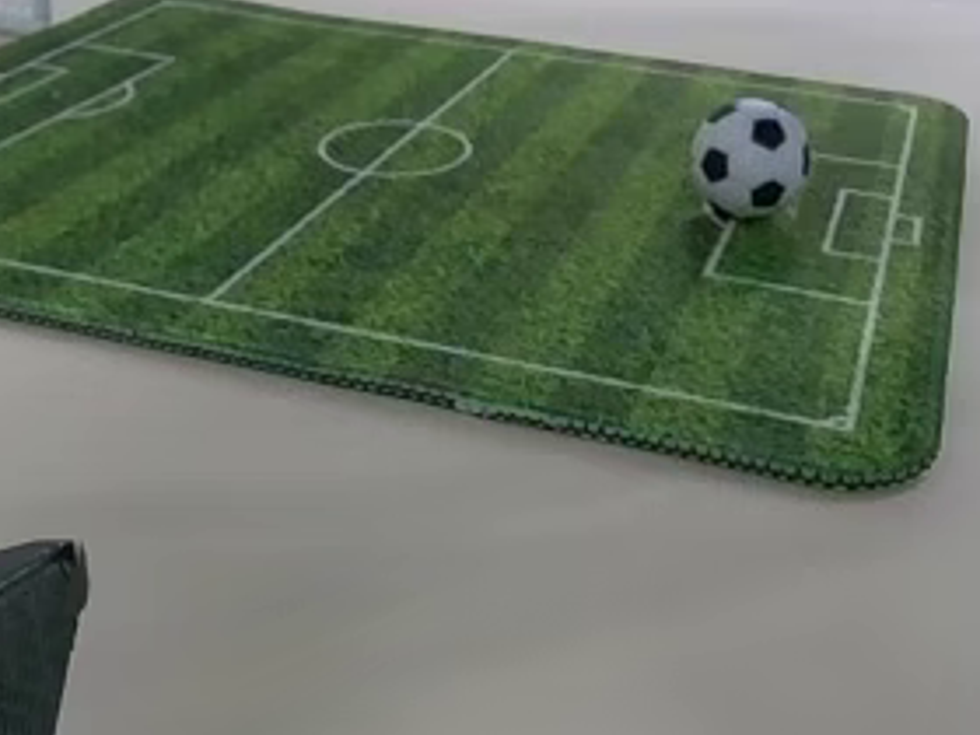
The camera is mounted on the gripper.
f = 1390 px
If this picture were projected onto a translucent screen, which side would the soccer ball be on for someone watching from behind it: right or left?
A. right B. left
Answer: B.
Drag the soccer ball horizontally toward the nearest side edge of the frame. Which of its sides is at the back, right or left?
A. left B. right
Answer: A.
